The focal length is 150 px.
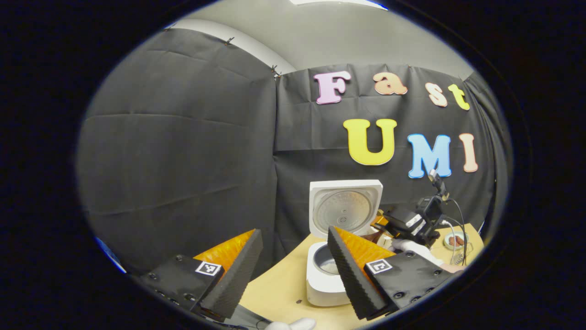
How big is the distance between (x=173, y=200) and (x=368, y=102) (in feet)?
4.25

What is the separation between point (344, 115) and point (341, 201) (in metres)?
0.73

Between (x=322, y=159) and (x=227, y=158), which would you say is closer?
(x=227, y=158)

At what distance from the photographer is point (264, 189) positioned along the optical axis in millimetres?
1011

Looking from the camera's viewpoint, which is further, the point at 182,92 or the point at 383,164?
the point at 383,164

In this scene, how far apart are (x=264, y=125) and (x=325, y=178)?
62.3 centimetres

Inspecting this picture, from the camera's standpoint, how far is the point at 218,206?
66.7 centimetres

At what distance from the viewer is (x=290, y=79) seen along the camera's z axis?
113.2 cm

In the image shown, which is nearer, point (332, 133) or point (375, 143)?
point (375, 143)

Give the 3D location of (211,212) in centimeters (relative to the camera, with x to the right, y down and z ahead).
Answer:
(-41.2, 26.8, 62.6)

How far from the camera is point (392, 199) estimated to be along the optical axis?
2.537ft

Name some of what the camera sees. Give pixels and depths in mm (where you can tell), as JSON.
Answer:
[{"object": "rice cooker", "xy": [326, 275], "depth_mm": 318}, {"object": "wooden table", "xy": [279, 284]}]

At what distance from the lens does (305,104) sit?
3.459 ft

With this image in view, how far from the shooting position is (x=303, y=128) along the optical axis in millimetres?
1049

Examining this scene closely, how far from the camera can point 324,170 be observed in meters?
0.97

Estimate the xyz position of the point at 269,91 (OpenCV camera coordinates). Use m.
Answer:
(-0.200, -0.728, 1.102)

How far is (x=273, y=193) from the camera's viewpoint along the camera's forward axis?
1.10 m

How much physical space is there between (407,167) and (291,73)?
1333 millimetres
